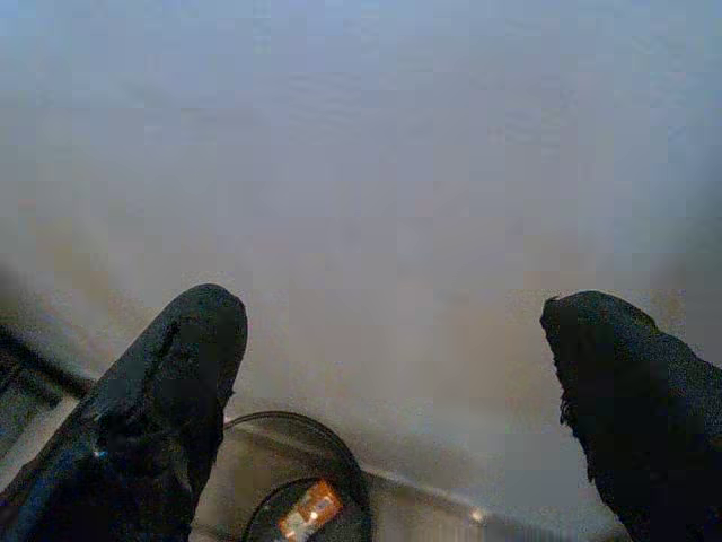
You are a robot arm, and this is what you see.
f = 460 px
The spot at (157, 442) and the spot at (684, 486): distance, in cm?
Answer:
7.3 cm.
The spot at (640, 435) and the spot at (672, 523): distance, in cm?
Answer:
1.2 cm.
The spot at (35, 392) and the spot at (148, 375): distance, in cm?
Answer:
100.2 cm.
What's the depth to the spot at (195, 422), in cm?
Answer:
7.1 cm.
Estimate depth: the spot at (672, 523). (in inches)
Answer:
2.5 in.
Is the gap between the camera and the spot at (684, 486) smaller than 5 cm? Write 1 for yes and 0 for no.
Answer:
0
